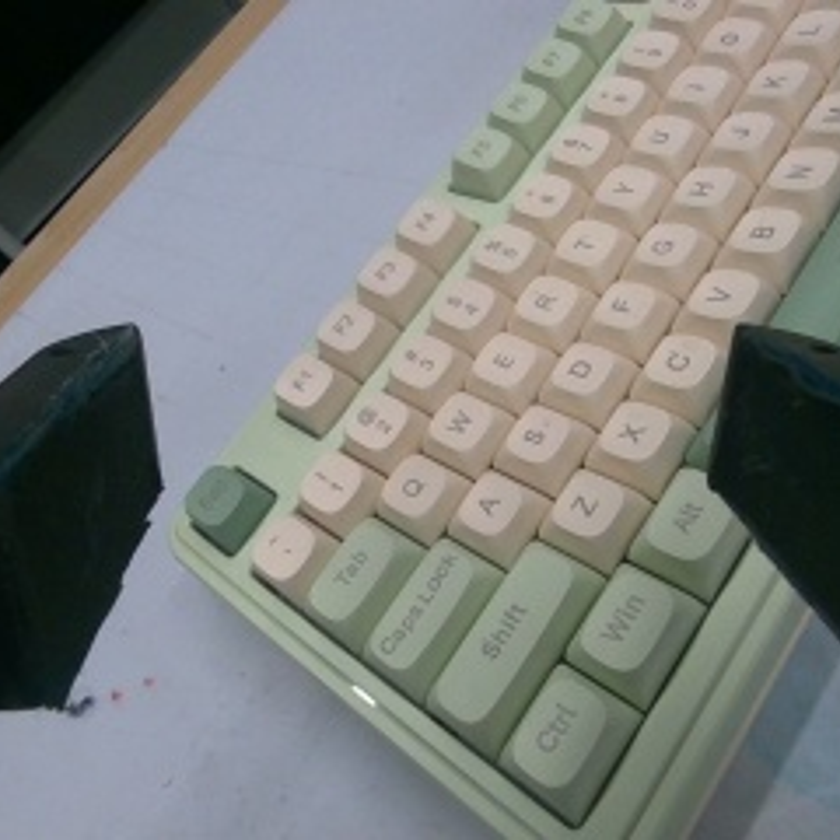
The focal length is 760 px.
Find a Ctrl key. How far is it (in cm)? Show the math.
Position in the image: (572, 736)
Opposite edges: (537, 794), (602, 691)
Apparent span = sqrt((602 - 537)^2 + (794 - 691)^2) = 122 px
Physical span ≈ 2.1 cm
Distance = focal length * physical span / apparent span = 760 * 2.1 / 122 = 13.1 cm
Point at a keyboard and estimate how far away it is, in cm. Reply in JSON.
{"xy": [736, 162], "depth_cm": 18.6}
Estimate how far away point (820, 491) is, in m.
0.083
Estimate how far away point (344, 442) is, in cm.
19.1
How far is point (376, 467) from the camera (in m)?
0.187
